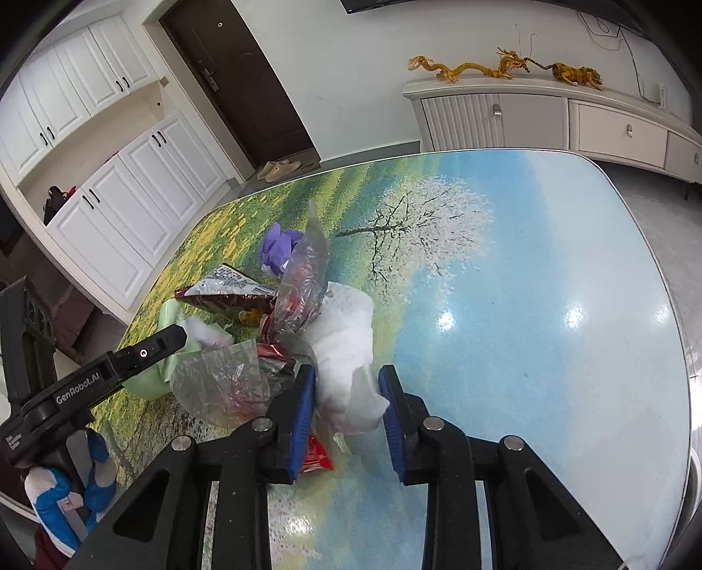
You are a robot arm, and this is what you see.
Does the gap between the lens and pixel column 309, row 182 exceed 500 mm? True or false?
false
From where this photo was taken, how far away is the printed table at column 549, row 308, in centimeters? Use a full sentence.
Looking through the camera, the printed table at column 549, row 308 is about 11.4 cm away.
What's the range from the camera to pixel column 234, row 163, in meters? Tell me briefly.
Pixel column 234, row 163 sits 1.970 m from the camera.
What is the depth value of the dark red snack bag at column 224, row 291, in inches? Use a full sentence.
The dark red snack bag at column 224, row 291 has a depth from the camera of 7.0 in.
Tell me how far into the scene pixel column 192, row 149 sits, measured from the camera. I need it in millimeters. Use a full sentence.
Relative to the camera, pixel column 192, row 149 sits at a depth of 1688 mm.
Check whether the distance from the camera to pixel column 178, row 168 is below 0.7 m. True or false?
false
